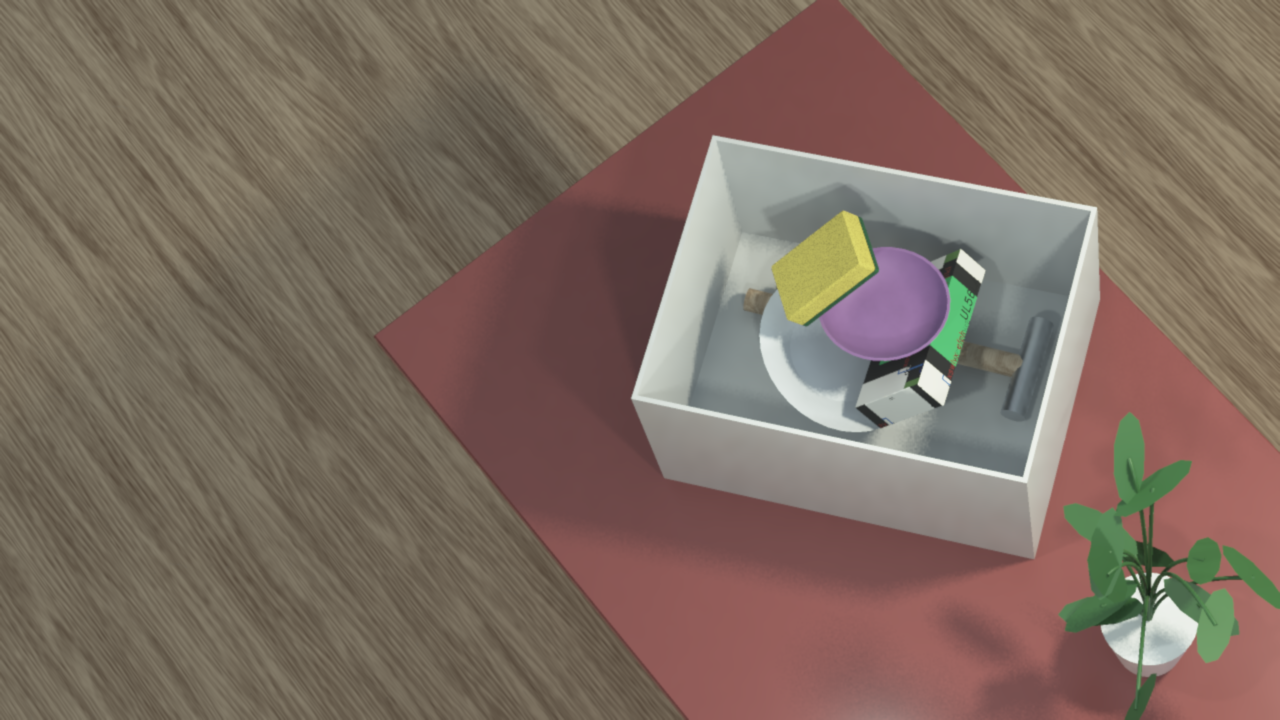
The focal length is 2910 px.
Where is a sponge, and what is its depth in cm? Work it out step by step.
Pixel: (825, 268)
Opposite edges: (781, 301), (867, 236)
Apparent span = √((867 - 781)² + (301 - 236)²) = 108 px
Actual span ≈ 11.3 cm
Distance from the camera = focal length · actual span / apparent span = 2910 · 11.3 / 108 = 304.5 cm
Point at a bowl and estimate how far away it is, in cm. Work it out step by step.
Pixel: (891, 309)
Opposite edges: (856, 355), (928, 261)
Apparent span = √((928 - 856)² + (355 - 261)²) = 118 px
Actual span ≈ 12.5 cm
Distance from the camera = focal length · actual span / apparent span = 2910 · 12.5 / 118 = 308.3 cm
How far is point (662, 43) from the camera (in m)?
4.154
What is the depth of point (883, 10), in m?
4.119
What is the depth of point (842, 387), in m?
3.035
